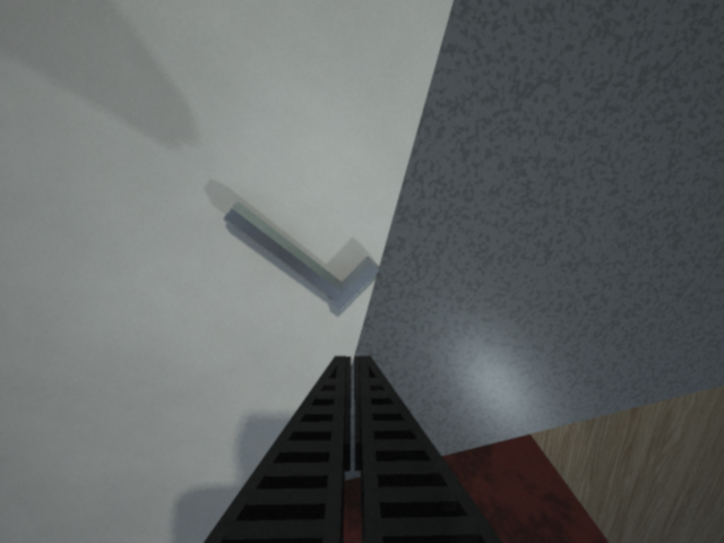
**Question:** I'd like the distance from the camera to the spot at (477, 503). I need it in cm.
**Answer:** I'd estimate 52cm.

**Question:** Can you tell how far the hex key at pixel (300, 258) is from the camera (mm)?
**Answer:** It's about 141mm away.

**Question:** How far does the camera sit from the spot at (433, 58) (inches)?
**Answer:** About 5in from the camera.

